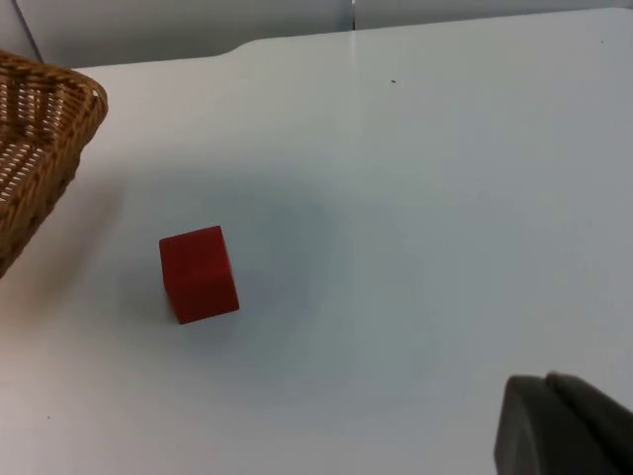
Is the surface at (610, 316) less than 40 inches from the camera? Yes
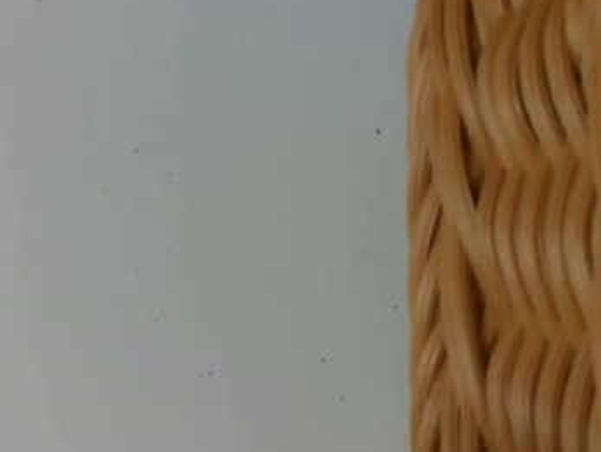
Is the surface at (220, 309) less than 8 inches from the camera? No
